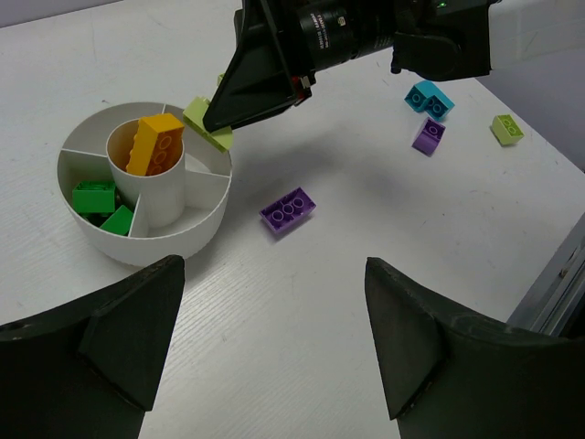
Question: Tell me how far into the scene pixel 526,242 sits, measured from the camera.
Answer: approx. 51.3 cm

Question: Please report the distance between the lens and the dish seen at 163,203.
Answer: approx. 33.1 cm

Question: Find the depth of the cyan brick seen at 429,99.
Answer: approx. 56.6 cm

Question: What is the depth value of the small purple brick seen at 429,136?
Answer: approx. 53.4 cm

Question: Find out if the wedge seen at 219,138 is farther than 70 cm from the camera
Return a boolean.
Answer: false

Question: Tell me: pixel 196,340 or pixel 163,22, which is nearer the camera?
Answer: pixel 196,340

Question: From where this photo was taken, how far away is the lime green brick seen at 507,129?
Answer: approx. 58.8 cm

